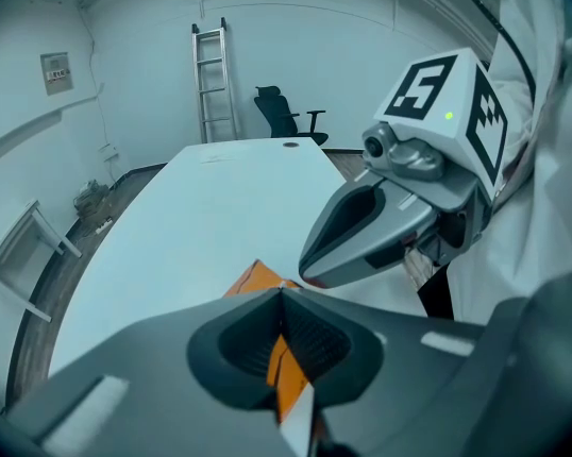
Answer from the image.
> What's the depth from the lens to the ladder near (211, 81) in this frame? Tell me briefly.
That's 122.1cm.
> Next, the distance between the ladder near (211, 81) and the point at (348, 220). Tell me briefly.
Around 212.8cm.
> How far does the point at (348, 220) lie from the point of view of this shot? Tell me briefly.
13.3cm from the camera.
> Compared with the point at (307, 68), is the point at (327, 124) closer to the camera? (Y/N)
N
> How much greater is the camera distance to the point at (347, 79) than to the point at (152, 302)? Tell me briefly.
Estimated 125.2cm.
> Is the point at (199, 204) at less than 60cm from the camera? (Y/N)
Y
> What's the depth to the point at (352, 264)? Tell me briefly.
9.6cm.
